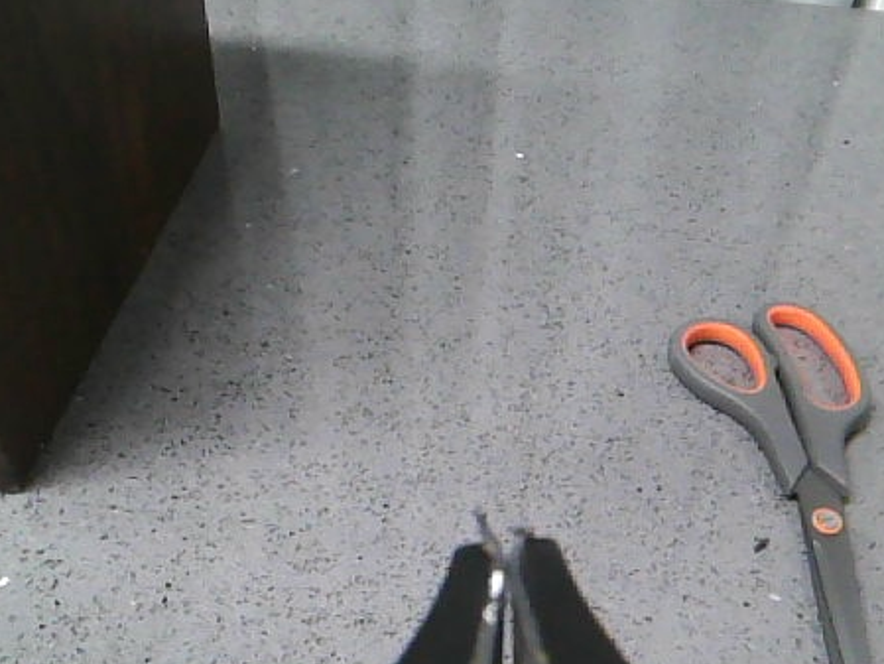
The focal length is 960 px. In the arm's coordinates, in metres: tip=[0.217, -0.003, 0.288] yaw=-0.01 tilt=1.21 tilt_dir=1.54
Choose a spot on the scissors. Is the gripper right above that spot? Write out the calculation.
Scissors: at (812, 477)
Spot straight below the gripper: below the image
Offset right in the image ~ 0.123 m
Offset up in the image ~ 0.166 m
Image right, in the arm's axes = (cos(yaw), sin(yaw)) = (cos(-0.01), sin(-0.01)) = (1.000, -0.010)
Image up, in the arm's axes = (-sin(yaw), cos(yaw)) = (0.010, 1.000)
Move = offset right * image right + offset up * image up = 0.123 * (1.000, -0.010) + 0.166 * (0.010, 1.000) = (0.125, 0.165) m
Target = tip + move = (0.217, -0.003) + (0.125, 0.165) = (0.342, 0.162) m
Length of the move = sqrt(0.125**2 + 0.165**2) = 0.207 m
Lined up (within 0.02 m)? 0.207 >= 0.02, so no
